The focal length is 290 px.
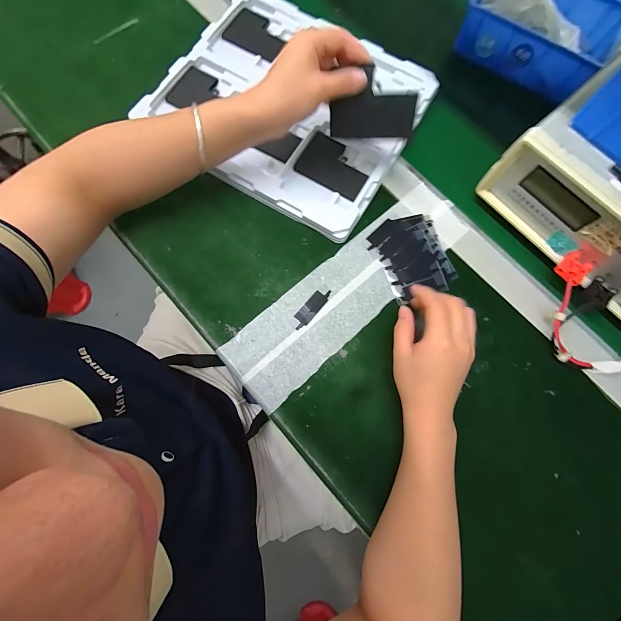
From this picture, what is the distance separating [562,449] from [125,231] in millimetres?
559

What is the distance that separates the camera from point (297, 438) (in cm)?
31.3

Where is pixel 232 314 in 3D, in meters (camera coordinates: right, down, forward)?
(-0.091, 0.005, 0.341)

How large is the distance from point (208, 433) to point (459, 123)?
1.846 feet

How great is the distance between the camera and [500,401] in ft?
1.07

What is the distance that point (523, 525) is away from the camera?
306 mm

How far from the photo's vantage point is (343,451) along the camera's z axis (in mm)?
310

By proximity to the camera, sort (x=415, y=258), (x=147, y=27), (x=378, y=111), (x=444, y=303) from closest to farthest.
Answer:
(x=444, y=303) < (x=378, y=111) < (x=415, y=258) < (x=147, y=27)

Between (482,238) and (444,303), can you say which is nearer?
(444,303)

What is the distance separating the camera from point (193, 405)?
1.102ft

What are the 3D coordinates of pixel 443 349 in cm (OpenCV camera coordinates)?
(11.5, 3.4, 25.5)

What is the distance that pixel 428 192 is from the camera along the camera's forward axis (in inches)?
15.36

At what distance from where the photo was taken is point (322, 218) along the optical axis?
359mm

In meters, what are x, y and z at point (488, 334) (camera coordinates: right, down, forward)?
(0.212, 0.029, 0.350)

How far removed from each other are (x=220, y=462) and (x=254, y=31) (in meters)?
0.59

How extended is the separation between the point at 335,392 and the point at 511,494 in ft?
0.70

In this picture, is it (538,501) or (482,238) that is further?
(482,238)

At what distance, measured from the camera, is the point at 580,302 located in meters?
0.33

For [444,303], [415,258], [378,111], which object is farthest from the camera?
[415,258]

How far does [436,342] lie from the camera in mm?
259

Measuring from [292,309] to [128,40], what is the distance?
0.49m

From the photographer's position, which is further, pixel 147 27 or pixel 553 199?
pixel 147 27

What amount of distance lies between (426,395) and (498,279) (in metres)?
0.21
